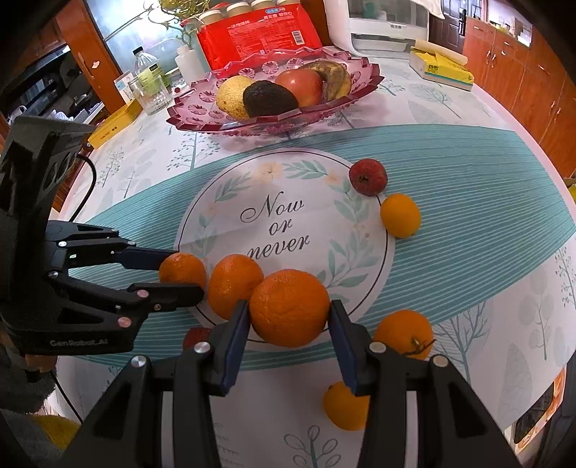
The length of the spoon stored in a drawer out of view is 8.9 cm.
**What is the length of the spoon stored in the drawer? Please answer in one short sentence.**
The length of the spoon is 8.9 cm.

**Can you estimate how far the point at (174, 363) is from the avocado at (269, 98)? Answer in a sentence.**
It's about 23.1 cm.

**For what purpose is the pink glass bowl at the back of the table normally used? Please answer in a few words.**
Holding or serving food.

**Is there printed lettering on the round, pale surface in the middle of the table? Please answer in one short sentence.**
Yes, there is lettering printed on it.

**What's the difference between how far the avocado at (269, 98) is and how far the small yellow-orange fruit at (400, 214) is from the camera? Tell me briefly.**
4.1 cm more distance.

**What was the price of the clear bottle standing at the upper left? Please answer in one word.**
Unknown

**Give me the range from the camera to the point at (334, 77). Tell me briefly.**
20.3 cm or so.

